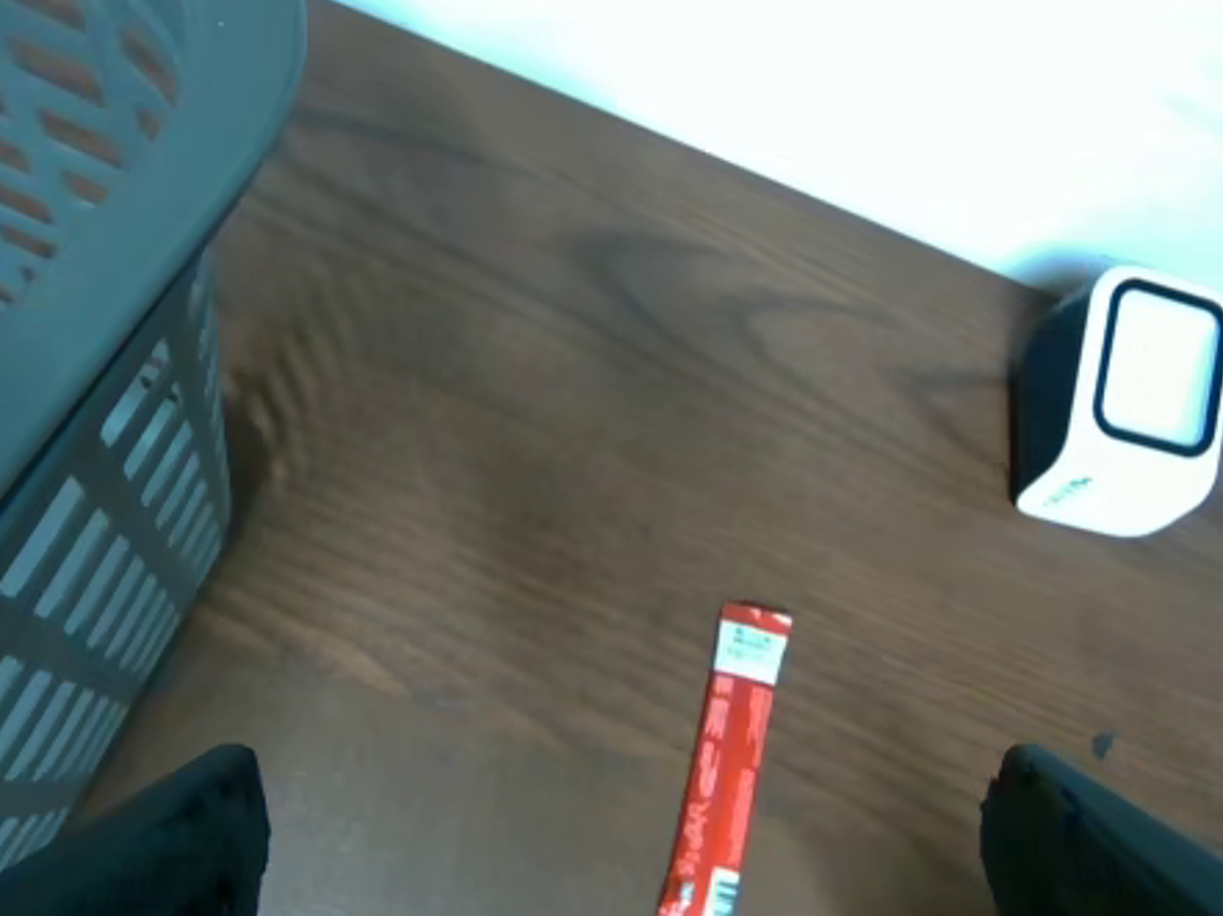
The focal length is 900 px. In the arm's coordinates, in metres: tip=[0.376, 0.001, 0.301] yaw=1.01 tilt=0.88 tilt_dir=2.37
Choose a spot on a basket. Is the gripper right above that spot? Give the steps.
Basket: pixel (4, 128)
Going straight down, the gripper lands at: (431, 835)
Gap right in the image ≈ -0.145 m
Gap up in the image ≈ 0.177 m
Image right, in the arm's axes = (cos(yaw), sin(yaw)) = (cos(1.01), sin(1.01)) = (0.532, 0.847)
Image up, in the arm's axes = (-sin(yaw), cos(yaw)) = (-0.847, 0.532)
Move = gap right × image right + gap up × image up = -0.145 × (0.532, 0.847) + 0.177 × (-0.847, 0.532) = (-0.227, -0.029) m
Goal = tip + move = (0.376, 0.001) + (-0.227, -0.029) = (0.149, -0.028) m
Distance to move = √((-0.227)² + (-0.029)²) = 0.229 m
Lined up (within 0.02 m)? 0.229 ≥ 0.02, so no
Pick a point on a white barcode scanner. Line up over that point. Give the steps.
White barcode scanner: pixel (1124, 374)
Going straight down, the gripper lands at: (431, 835)
Gap right in the image ≈ 0.320 m
Gap up in the image ≈ 0.221 m
Image right, in the arm's axes = (cos(yaw), sin(yaw)) = (cos(1.01), sin(1.01)) = (0.532, 0.847)
Image up, in the arm's axes = (-sin(yaw), cos(yaw)) = (-0.847, 0.532)
Move = gap right × image right + gap up × image up = 0.320 × (0.532, 0.847) + 0.221 × (-0.847, 0.532) = (-0.017, 0.389) m
Goal = tip + move = (0.376, 0.001) + (-0.017, 0.389) = (0.359, 0.390) m
Distance to move = √((-0.017)² + 0.389²) = 0.389 m
Already lined up (within 0.02 m)? 0.389 ≥ 0.02, so no
